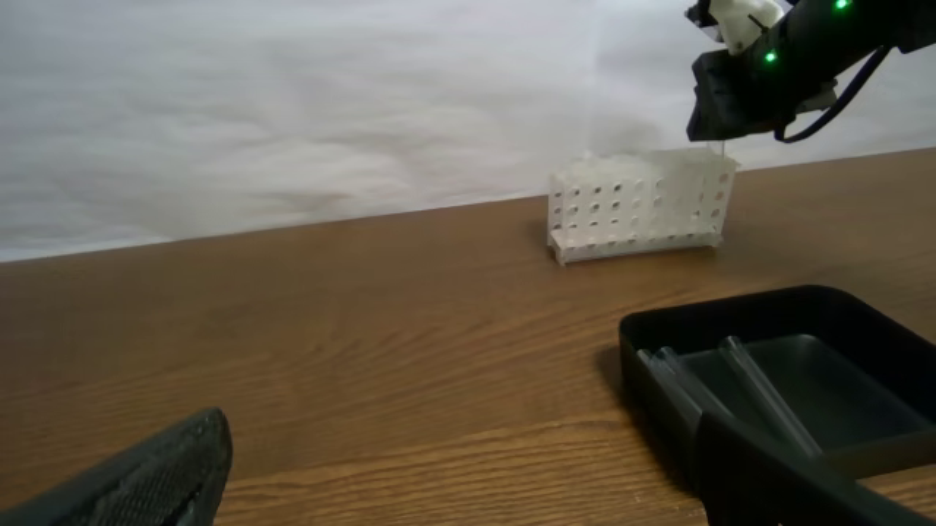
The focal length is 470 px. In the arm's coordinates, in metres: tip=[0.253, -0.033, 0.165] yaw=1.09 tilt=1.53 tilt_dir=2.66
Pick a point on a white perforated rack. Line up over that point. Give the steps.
White perforated rack: at (635, 203)
Going straight down, the gripper lands: below the image
Error right in the image ≈ 0.160 m
Error up in the image ≈ 0.382 m
Image right, in the arm's axes = (cos(yaw), sin(yaw)) = (cos(1.09), sin(1.09)) = (0.462, 0.887)
Image up, in the arm's axes = (-sin(yaw), cos(yaw)) = (-0.887, 0.462)
Move = error right × image right + error up × image up = 0.160 × (0.462, 0.887) + 0.382 × (-0.887, 0.462) = (-0.265, 0.318) m
Goal = tip + move = (0.253, -0.033) + (-0.265, 0.318) = (-0.012, 0.285) m
Length of the move = √((-0.265)² + 0.318²) = 0.414 m
Lined up already (within 0.02 m)? 0.414 ≥ 0.02, so no
